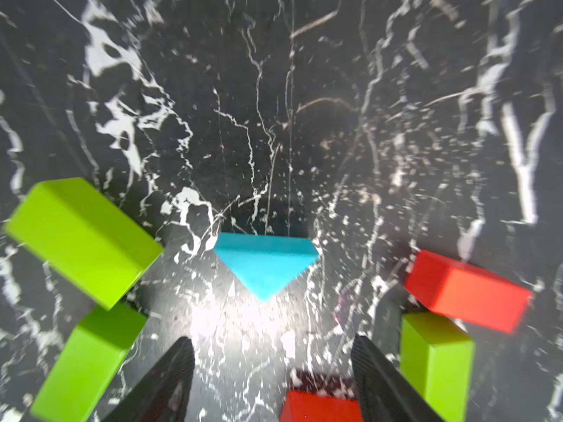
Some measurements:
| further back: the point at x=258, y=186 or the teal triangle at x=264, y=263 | point at x=258, y=186 |
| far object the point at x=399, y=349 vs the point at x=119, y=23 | point at x=399, y=349 |
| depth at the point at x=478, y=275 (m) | 0.140 |
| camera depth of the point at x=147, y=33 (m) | 0.125 |
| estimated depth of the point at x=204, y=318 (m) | 0.160 |
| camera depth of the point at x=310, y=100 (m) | 0.140 |
